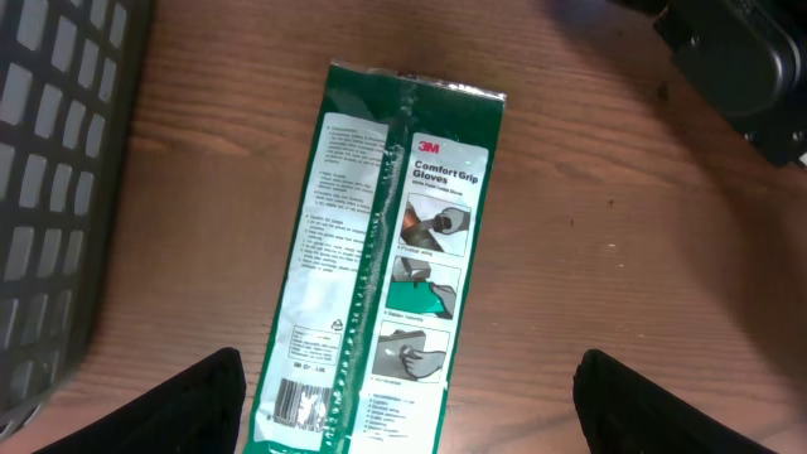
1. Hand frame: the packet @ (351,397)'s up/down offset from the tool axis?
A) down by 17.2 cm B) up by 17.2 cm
A)
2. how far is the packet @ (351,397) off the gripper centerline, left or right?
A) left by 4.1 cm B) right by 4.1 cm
A)
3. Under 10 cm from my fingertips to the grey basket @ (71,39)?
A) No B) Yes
A)
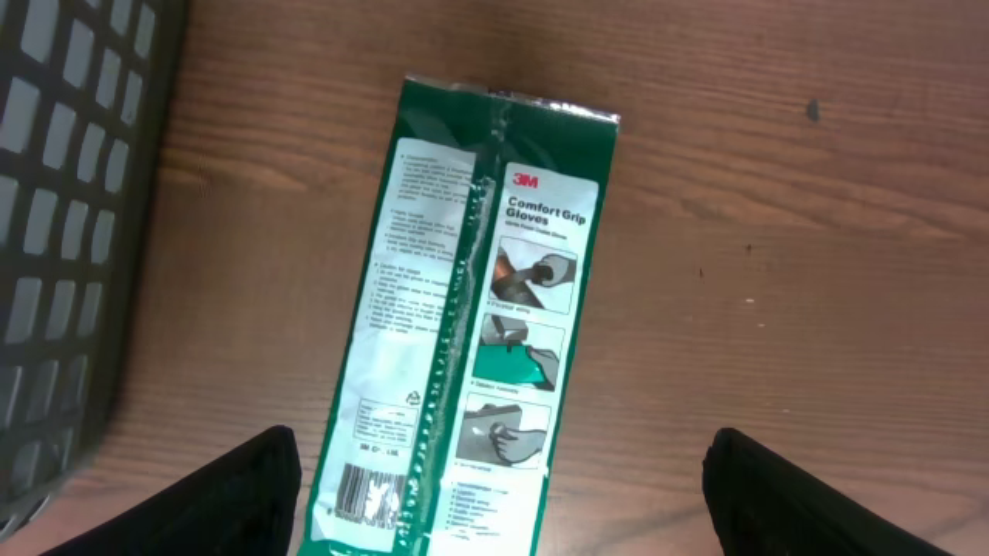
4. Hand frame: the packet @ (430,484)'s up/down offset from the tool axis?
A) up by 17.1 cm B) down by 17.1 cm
B)
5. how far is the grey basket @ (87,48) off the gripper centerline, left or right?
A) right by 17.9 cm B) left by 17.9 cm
B)
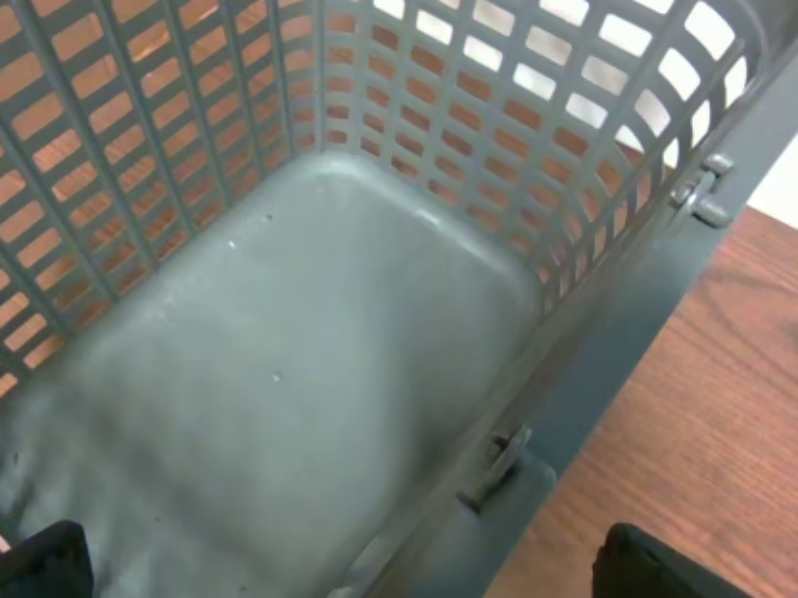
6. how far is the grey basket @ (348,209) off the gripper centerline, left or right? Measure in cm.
right by 0.7 cm
